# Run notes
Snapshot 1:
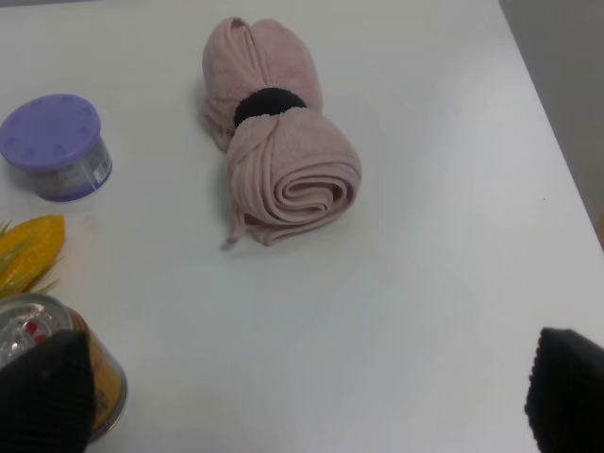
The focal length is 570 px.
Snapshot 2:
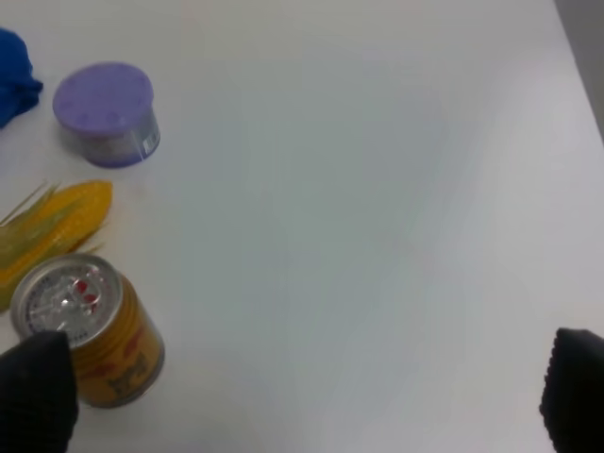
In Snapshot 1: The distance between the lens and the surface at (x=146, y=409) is 373mm.
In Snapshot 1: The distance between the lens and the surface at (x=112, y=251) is 451mm.
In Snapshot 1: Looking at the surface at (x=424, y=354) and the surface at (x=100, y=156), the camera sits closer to the surface at (x=424, y=354).
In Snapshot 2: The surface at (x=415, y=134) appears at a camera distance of 517mm.
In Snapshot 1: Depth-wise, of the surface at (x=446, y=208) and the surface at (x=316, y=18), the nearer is the surface at (x=446, y=208).
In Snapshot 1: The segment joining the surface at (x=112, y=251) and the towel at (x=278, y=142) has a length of 158mm.
